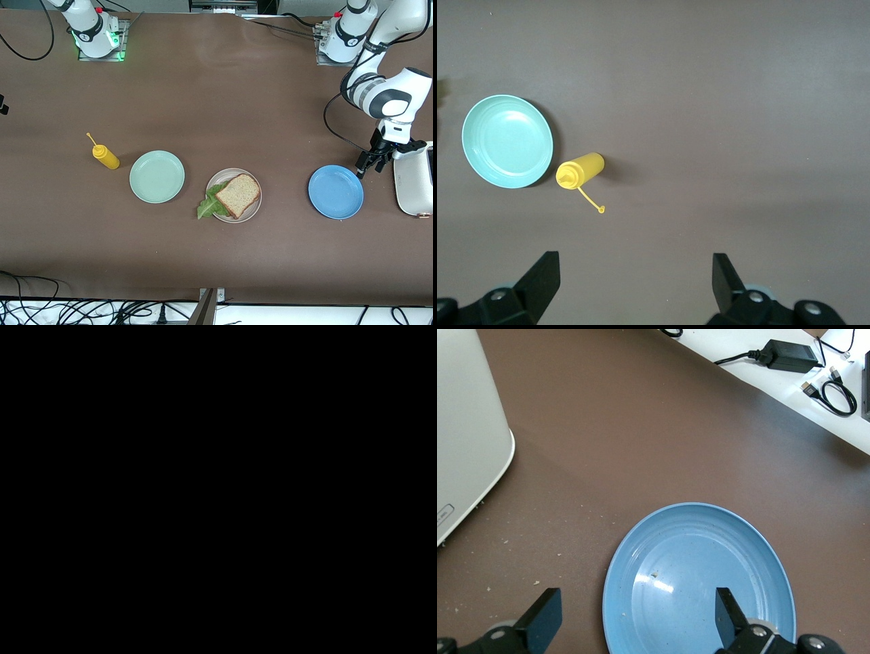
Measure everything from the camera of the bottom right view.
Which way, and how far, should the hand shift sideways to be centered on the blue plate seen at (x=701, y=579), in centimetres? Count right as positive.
5.8
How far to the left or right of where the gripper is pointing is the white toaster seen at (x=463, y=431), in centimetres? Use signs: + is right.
-11.4
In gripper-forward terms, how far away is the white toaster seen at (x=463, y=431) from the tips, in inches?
0.5
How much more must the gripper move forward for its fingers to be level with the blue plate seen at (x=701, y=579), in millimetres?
108
